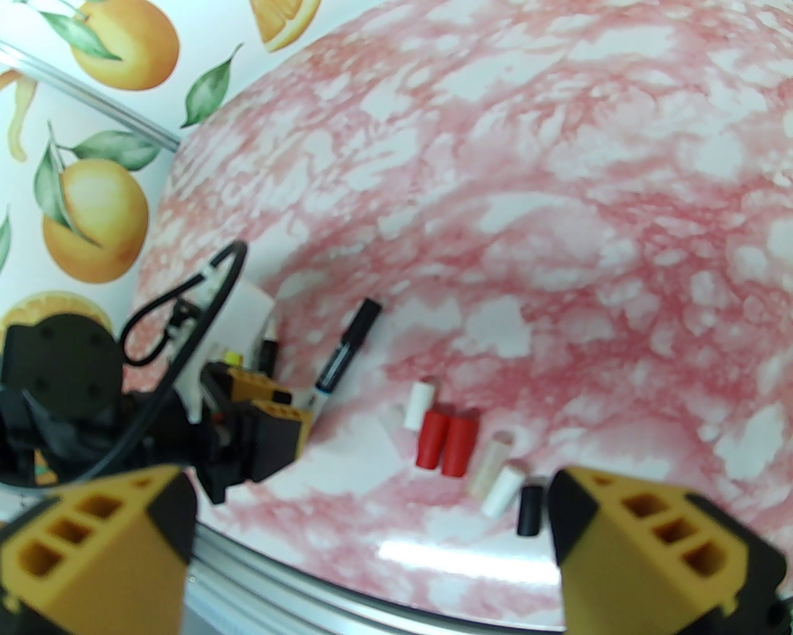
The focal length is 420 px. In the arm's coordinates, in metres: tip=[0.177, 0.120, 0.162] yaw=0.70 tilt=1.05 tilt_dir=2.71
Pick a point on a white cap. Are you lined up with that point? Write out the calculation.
White cap: pixel (502, 491)
Going straight down, the gripper lands at: (543, 475)
Gap right in the picture ≈ -0.021 m
Gap up in the picture ≈ -0.007 m
Picture right, in the arm's axes = (cos(yaw), sin(yaw)) = (cos(0.70), sin(0.70)) = (0.765, 0.644)
Picture up, in the arm's axes = (-sin(yaw), cos(yaw)) = (-0.644, 0.765)
Move = gap right × picture right + gap up × picture up = -0.021 × (0.765, 0.644) + (-0.007) × (-0.644, 0.765) = (-0.012, -0.019) m
New position = tip + move = (0.177, 0.120) + (-0.012, -0.019) = (0.165, 0.101) m
Distance to move = √((-0.012)² + (-0.019)²) = 0.022 m
Lined up (within 0.02 m)? 0.022 ≥ 0.02, so no
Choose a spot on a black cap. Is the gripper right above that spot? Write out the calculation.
Black cap: pixel (531, 510)
Going straight down, the gripper lands at: (543, 475)
Gap right in the picture ≈ -0.005 m
Gap up in the picture ≈ -0.020 m
Picture right, in the arm's axes = (cos(yaw), sin(yaw)) = (cos(0.70), sin(0.70)) = (0.765, 0.644)
Picture up, in the arm's axes = (-sin(yaw), cos(yaw)) = (-0.644, 0.765)
Move = gap right × picture right + gap up × picture up = -0.005 × (0.765, 0.644) + (-0.020) × (-0.644, 0.765) = (0.009, -0.019) m
New position = tip + move = (0.177, 0.120) + (0.009, -0.019) = (0.186, 0.101) m
Distance to move = √(0.009² + (-0.019)²) = 0.021 m
Lined up (within 0.02 m)? 0.021 ≥ 0.02, so no
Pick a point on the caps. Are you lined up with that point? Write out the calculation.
Caps: pixel (460, 446)
Going straight down, the gripper lands at: (543, 475)
Gap right in the picture ≈ -0.048 m
Gap up in the picture ≈ 0.024 m
Picture right, in the arm's axes = (cos(yaw), sin(yaw)) = (cos(0.70), sin(0.70)) = (0.765, 0.644)
Picture up, in the arm's axes = (-sin(yaw), cos(yaw)) = (-0.644, 0.765)
Move = gap right × picture right + gap up × picture up = -0.048 × (0.765, 0.644) + 0.024 × (-0.644, 0.765) = (-0.052, -0.013) m
New position = tip + move = (0.177, 0.120) + (-0.052, -0.013) = (0.125, 0.107) m
Distance to move = √((-0.052)² + (-0.013)²) = 0.054 m
Lined up (within 0.02 m)? 0.054 ≥ 0.02, so no
